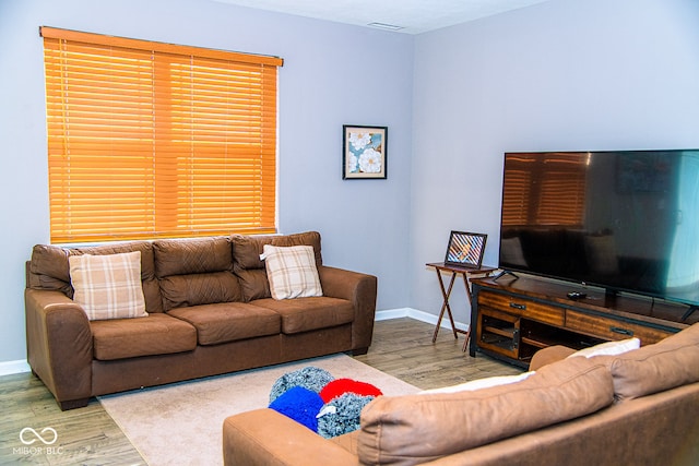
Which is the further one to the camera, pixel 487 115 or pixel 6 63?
pixel 487 115

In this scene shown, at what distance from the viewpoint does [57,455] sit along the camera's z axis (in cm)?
316

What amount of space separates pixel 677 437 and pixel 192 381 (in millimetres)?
3003

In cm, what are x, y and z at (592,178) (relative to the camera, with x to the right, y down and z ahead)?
(157, -35, 421)

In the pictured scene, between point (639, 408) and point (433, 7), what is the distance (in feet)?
12.5

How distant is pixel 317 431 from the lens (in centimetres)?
253

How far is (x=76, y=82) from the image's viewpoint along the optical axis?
450cm

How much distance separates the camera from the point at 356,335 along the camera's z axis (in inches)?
192

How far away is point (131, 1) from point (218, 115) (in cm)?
102

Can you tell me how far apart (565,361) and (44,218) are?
3694 mm

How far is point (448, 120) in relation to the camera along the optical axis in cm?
577

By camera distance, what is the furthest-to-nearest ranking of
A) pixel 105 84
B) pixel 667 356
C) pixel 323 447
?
1. pixel 105 84
2. pixel 667 356
3. pixel 323 447

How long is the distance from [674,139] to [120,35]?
3785 millimetres

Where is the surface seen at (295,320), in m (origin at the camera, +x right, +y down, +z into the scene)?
(-0.38, 0.61, 4.51)

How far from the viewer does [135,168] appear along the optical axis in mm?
4793

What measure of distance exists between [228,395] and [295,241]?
62.1 inches

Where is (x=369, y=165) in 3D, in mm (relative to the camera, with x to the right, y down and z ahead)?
(184, -617, 5914)

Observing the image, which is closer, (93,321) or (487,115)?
(93,321)

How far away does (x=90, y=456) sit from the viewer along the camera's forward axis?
3.14m

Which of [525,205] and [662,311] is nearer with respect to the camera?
[662,311]

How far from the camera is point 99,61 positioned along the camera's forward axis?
4.58 meters

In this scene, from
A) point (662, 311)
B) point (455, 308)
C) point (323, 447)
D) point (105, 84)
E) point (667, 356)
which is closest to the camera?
point (323, 447)

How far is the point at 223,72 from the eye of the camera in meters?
5.12
